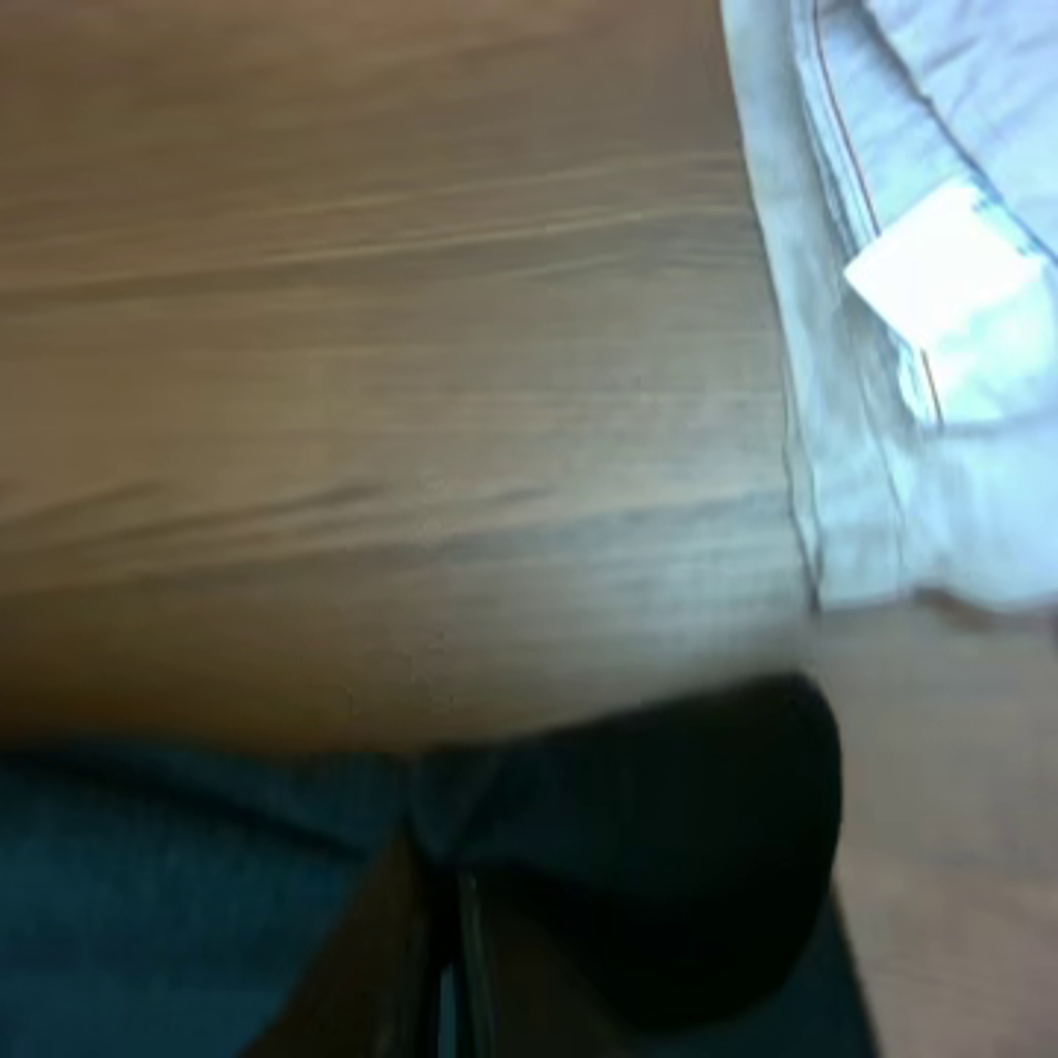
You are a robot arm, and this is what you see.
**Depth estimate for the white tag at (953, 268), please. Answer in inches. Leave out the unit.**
10.0

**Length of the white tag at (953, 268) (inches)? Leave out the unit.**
2.5

